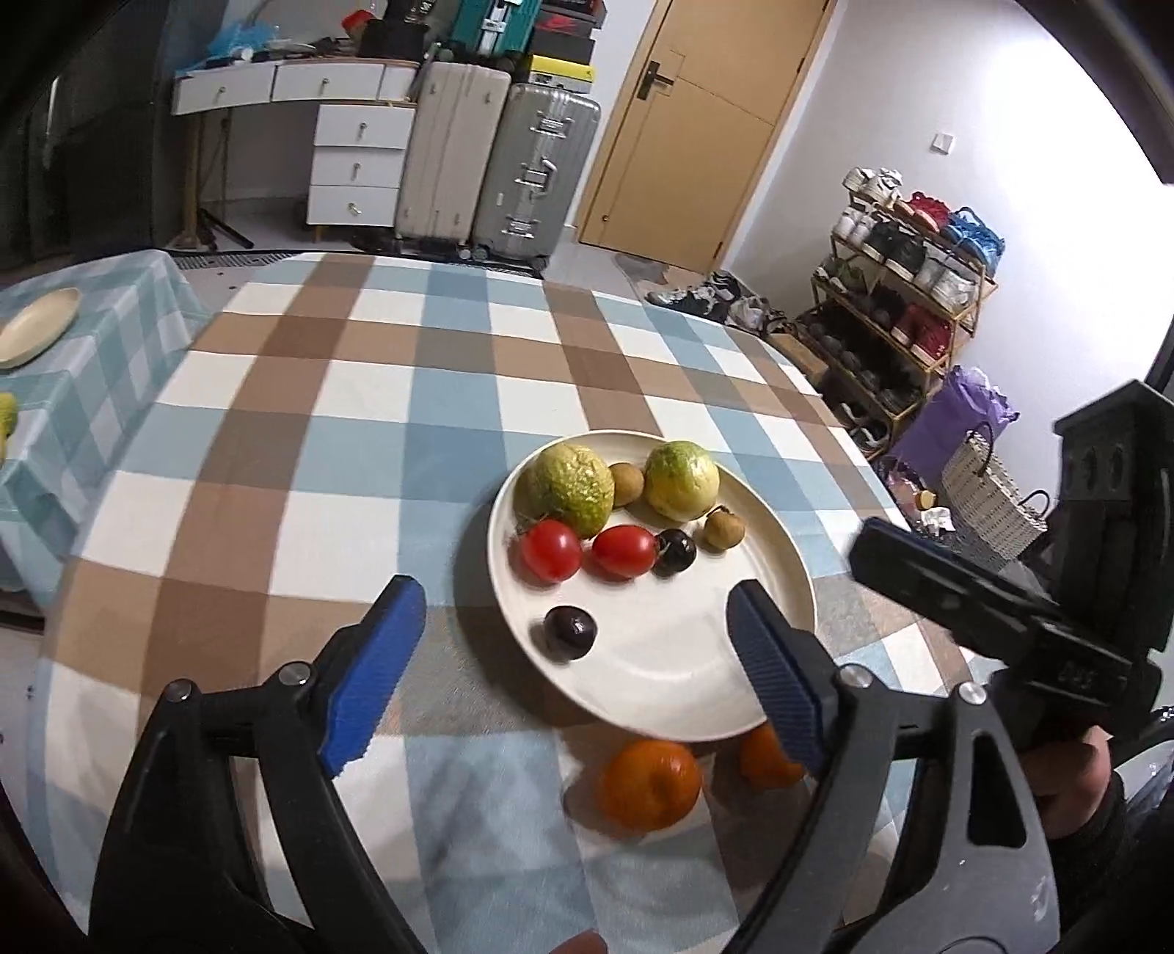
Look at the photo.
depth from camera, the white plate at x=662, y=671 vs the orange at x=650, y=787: farther
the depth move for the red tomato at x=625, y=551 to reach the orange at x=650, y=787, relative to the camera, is closer
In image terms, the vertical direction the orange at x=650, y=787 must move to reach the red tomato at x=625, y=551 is up.
